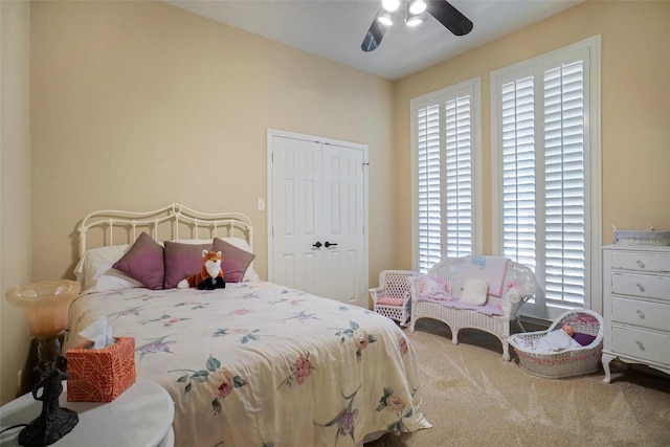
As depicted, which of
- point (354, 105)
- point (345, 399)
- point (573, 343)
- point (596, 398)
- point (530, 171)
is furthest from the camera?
point (354, 105)

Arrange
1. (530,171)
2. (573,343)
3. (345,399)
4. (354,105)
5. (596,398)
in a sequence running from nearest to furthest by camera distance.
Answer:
(345,399)
(596,398)
(573,343)
(530,171)
(354,105)

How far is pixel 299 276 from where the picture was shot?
378 centimetres

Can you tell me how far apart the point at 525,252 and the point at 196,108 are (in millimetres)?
3446

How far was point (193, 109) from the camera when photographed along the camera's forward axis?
10.2 feet

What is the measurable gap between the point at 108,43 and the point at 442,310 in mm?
3754

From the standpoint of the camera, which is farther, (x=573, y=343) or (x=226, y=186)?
(x=226, y=186)

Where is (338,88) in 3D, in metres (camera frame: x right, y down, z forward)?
(0.04, -1.64, 4.12)

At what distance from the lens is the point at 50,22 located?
2.47m

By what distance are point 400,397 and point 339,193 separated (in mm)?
2717

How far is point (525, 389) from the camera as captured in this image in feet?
7.83

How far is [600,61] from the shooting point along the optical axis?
287cm

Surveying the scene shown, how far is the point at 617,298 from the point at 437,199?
2.08 meters

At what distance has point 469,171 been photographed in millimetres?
3785

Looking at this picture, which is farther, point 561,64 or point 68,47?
point 561,64

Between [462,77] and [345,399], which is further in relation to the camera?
[462,77]

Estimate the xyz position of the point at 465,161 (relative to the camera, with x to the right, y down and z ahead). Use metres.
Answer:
(1.47, -0.70, 3.82)

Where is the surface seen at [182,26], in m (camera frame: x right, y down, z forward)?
(-1.37, -1.77, 3.05)

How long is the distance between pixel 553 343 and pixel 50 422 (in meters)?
3.13

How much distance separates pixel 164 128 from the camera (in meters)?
2.97

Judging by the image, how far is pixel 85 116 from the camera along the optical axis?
8.58 feet

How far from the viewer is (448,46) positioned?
3.70 meters

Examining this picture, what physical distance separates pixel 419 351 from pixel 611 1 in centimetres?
338
